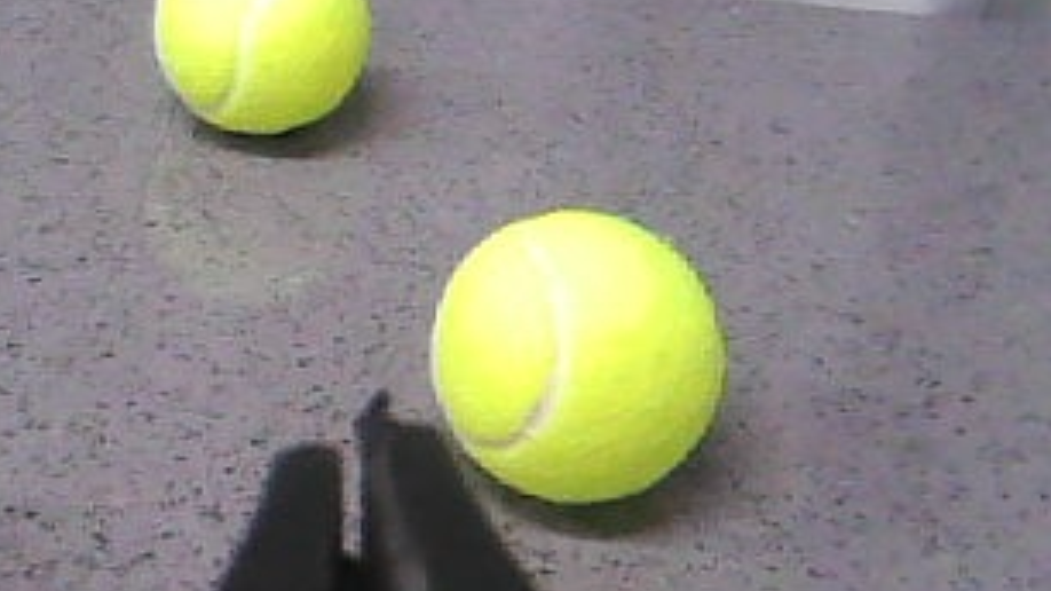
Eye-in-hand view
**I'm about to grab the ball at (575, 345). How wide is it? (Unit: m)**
approx. 0.065 metres

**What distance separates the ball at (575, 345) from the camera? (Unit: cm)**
approx. 36.8 centimetres

